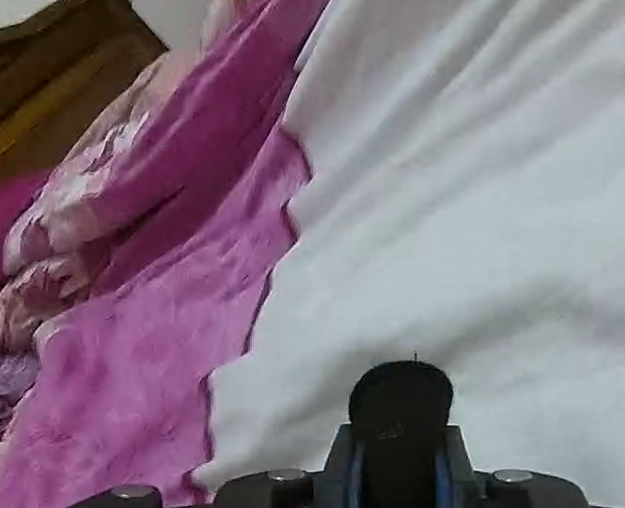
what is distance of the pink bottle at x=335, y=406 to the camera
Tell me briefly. The camera can't see the pink bottle from here.
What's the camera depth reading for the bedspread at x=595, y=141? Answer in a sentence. The photo places the bedspread at x=595, y=141 at a depth of 10.9 inches.
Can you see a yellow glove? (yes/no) no
